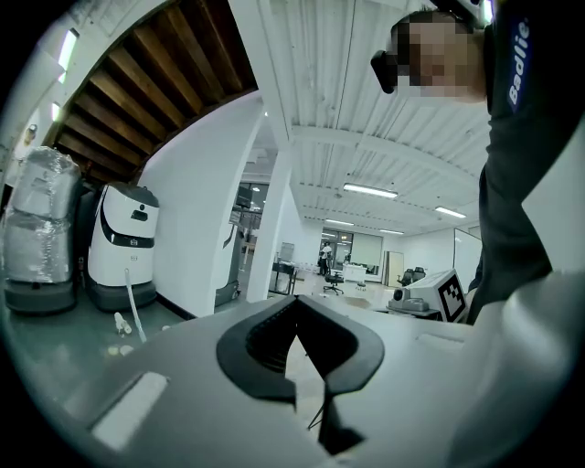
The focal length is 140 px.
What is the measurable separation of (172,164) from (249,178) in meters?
7.300

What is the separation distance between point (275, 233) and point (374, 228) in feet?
15.451

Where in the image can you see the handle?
(131,297)

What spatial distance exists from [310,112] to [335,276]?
4027 mm

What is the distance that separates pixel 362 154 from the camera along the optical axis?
207.2 centimetres

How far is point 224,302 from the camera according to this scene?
1450mm

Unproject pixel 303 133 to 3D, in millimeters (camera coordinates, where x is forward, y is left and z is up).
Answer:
(1727, -119, 1363)

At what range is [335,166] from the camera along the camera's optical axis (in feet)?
8.529

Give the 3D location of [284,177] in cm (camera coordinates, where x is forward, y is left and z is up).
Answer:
(195.9, 14.6, 76.7)

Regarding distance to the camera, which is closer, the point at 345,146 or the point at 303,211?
the point at 345,146

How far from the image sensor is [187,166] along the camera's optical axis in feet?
3.829

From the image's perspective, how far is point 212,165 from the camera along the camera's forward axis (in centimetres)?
112.8

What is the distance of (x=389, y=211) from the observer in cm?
392.7

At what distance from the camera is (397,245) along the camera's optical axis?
209.48 inches

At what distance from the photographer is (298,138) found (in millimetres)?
1766

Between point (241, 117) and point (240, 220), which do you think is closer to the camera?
point (241, 117)

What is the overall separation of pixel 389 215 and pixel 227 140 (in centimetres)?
505.5

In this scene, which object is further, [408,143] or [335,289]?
[335,289]
